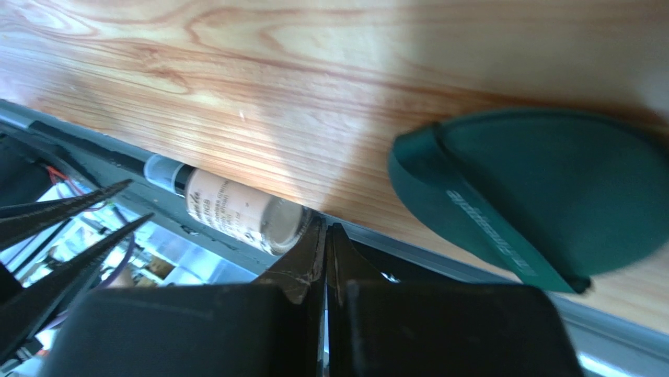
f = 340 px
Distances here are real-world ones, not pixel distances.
Length of the straight line joining the spot at (357, 140) and the spot at (387, 126)?
0.011 m
Length of the straight line joining the spot at (184, 107) and the spot at (124, 39)?
0.026 m
Length of the straight line joining the spot at (17, 54) and the spot at (217, 35)?
0.150 m
What's the depth of the spot at (357, 140) in this frame?
0.084 m from the camera.
